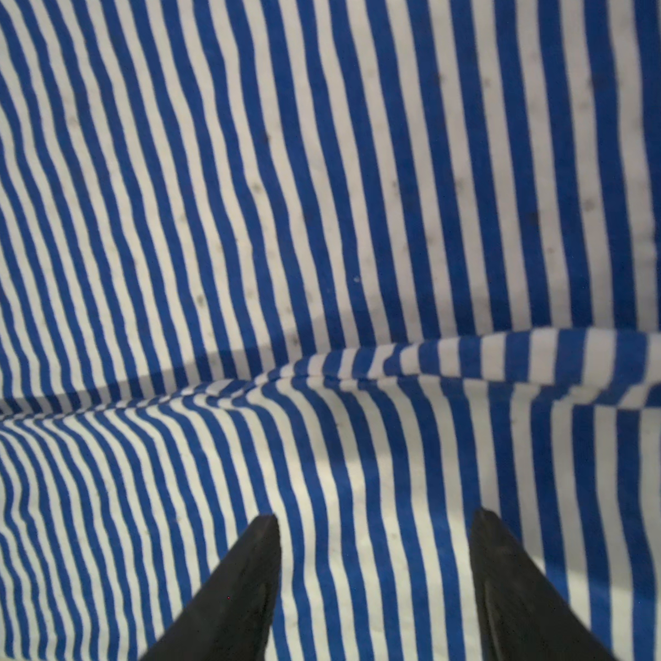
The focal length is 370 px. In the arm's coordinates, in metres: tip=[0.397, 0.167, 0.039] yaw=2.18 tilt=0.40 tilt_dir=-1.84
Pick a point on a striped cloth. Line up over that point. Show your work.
Striped cloth: pixel (368, 269)
Where the gripper would land: (384, 484)
Offset right in the picture ≈ -0.005 m
Offset up in the picture ≈ 0.062 m
Picture right, in the arm's axes = (cos(yaw), sin(yaw)) = (cos(2.18), sin(2.18)) = (-0.572, 0.820)
Picture up, in the arm's axes = (-sin(yaw), cos(yaw)) = (-0.820, -0.572)
Move = offset right * picture right + offset up * picture up = -0.005 * (-0.572, 0.820) + 0.062 * (-0.820, -0.572) = (-0.048, -0.040) m
New position = tip + move = (0.397, 0.167) + (-0.048, -0.040) = (0.349, 0.127) m
Distance to move = sqrt((-0.048)^2 + (-0.040)^2) = 0.062 m
Already lined up (within 0.02 m)? 0.062 >= 0.02, so no
